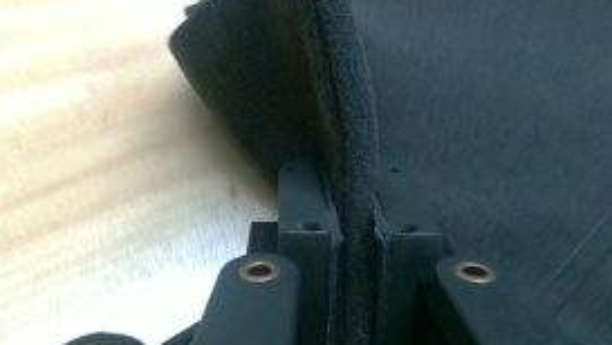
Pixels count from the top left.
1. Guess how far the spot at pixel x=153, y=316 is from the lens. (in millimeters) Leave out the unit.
129
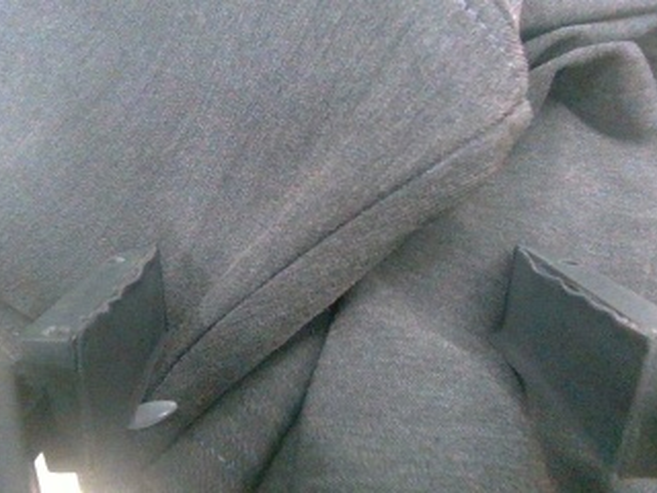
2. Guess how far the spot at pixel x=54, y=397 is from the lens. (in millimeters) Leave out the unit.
62
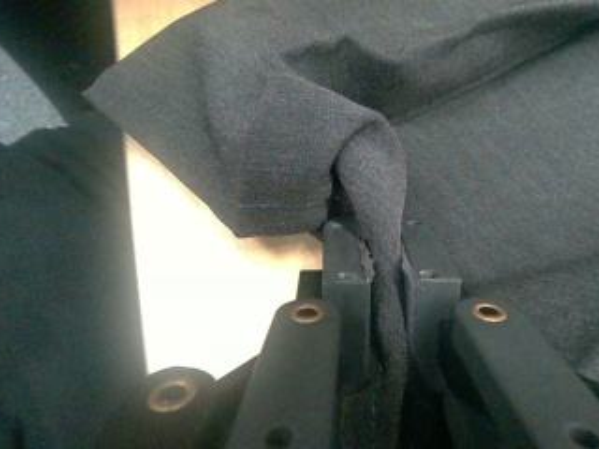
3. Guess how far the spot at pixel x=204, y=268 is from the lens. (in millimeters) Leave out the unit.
137
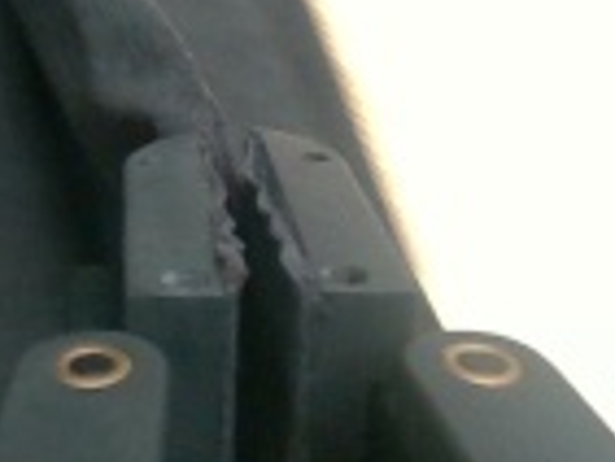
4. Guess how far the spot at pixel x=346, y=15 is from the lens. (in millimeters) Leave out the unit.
233
